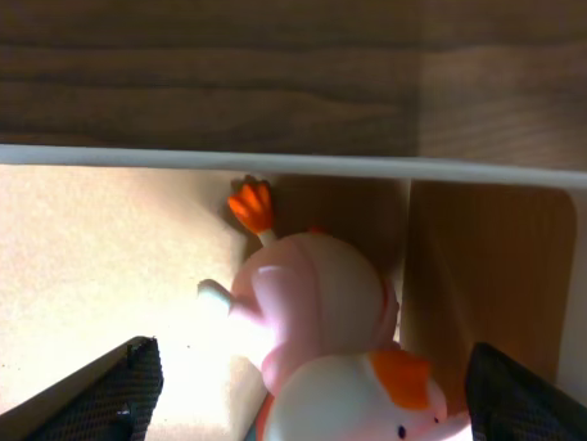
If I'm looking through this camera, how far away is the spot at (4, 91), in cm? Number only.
15.1
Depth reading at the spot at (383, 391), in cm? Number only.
10.2
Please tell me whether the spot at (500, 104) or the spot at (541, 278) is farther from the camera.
spot at (500, 104)
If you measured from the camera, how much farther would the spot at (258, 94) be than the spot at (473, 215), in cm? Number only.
4.1
